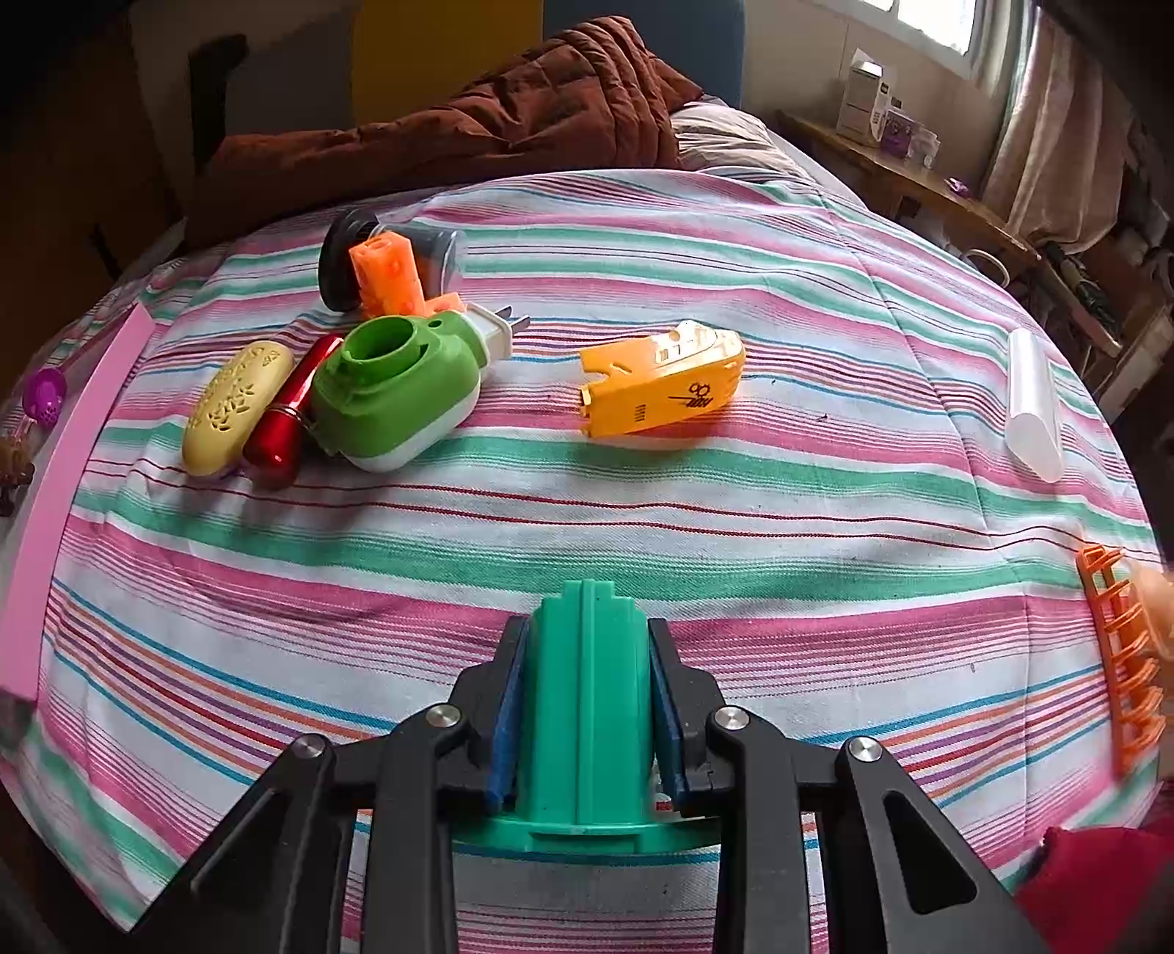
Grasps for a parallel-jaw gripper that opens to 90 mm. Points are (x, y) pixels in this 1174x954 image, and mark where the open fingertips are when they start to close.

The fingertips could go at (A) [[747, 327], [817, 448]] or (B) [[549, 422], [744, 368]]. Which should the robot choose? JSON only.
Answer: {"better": "B", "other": "misses"}

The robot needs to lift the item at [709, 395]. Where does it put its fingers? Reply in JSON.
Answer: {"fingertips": [[554, 428], [756, 385]]}

